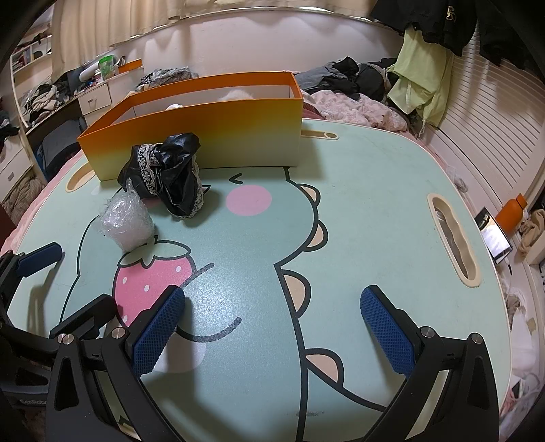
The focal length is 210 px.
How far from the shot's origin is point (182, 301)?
0.103m

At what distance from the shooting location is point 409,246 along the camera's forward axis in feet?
0.424

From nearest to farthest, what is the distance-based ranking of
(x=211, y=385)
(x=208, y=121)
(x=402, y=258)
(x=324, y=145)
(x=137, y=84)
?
(x=211, y=385)
(x=402, y=258)
(x=208, y=121)
(x=324, y=145)
(x=137, y=84)

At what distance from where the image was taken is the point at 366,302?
0.320ft

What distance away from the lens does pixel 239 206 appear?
15.5 centimetres

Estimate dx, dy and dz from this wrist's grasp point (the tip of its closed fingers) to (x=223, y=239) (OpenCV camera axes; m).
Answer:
(-0.032, -0.028, 0.007)

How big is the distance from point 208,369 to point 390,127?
1.031 metres

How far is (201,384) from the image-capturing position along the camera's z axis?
0.078 meters

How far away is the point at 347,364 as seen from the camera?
3.32 inches

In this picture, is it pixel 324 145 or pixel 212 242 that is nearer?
pixel 212 242

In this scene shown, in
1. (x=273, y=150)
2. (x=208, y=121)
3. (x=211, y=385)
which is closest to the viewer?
(x=211, y=385)

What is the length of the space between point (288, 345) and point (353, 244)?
0.251 ft

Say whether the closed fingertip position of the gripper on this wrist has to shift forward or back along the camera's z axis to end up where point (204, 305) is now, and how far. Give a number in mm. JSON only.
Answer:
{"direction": "back", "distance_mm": 23}

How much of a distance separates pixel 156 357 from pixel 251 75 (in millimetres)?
289

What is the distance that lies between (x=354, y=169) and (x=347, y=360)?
0.164m

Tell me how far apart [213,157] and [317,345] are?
165mm

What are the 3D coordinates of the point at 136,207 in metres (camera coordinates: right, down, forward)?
(-0.086, -0.013, 0.114)

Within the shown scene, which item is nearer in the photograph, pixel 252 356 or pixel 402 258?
pixel 252 356

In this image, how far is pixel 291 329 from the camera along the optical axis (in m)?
0.098

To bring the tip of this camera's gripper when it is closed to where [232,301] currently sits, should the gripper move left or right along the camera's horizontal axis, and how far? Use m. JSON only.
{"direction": "left", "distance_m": 0.022}

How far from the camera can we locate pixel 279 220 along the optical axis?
0.478 ft

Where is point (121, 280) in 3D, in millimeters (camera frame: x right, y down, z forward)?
(-102, 37, 114)

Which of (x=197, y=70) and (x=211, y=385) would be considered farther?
(x=197, y=70)

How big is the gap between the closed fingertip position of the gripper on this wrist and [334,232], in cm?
5.5

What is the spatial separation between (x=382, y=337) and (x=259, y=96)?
0.281 meters

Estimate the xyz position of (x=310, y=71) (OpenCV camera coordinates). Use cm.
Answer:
(21.0, -82.5, 87.3)

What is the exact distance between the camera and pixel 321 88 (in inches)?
31.57
